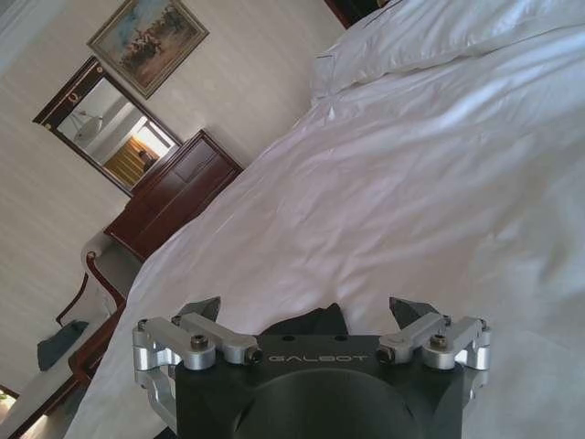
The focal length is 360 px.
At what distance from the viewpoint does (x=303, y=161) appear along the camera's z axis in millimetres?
824

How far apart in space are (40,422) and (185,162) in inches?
122.87

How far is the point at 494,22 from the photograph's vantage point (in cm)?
50.1

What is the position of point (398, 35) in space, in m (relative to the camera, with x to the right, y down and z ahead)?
(0.228, -0.391, 0.743)

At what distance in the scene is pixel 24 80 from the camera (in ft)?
9.527

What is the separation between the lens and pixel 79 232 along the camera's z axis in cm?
329.5

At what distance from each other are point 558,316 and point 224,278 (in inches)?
22.05

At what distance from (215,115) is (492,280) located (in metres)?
3.245

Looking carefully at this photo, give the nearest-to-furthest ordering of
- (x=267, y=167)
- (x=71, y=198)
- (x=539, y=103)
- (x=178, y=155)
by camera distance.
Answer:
(x=539, y=103)
(x=267, y=167)
(x=178, y=155)
(x=71, y=198)

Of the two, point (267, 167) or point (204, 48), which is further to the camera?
point (204, 48)

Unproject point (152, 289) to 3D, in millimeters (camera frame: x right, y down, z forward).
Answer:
(-405, 198, 1066)

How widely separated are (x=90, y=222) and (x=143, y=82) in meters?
1.351

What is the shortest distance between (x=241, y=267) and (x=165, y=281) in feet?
1.456

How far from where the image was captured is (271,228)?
2.310 feet

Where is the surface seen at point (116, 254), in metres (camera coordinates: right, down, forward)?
(-1.465, 0.270, 3.048)

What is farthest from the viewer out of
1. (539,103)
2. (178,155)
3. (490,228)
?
(178,155)

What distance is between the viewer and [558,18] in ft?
1.409

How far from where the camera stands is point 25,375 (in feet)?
11.614

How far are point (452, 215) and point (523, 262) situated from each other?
113 millimetres

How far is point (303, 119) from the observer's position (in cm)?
146.9

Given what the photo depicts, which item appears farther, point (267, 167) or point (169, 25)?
point (169, 25)

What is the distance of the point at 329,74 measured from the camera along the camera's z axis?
1232mm

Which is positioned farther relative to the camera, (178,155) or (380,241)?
(178,155)
